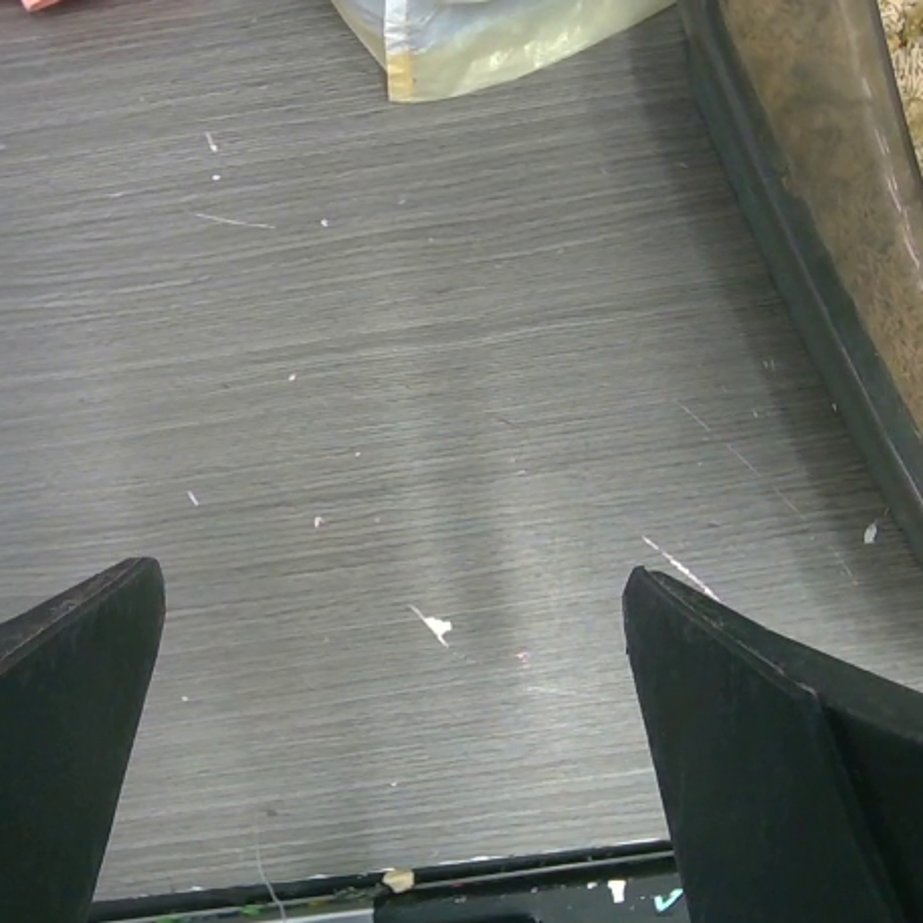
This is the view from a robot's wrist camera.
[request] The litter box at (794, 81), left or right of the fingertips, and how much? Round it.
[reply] Probably 0.14 m right.
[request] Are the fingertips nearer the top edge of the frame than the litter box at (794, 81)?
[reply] No.
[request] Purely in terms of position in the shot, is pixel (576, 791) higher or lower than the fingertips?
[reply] In the shot, pixel (576, 791) appears lower than the fingertips.
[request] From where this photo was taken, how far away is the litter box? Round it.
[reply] I'd say 0.27 m.
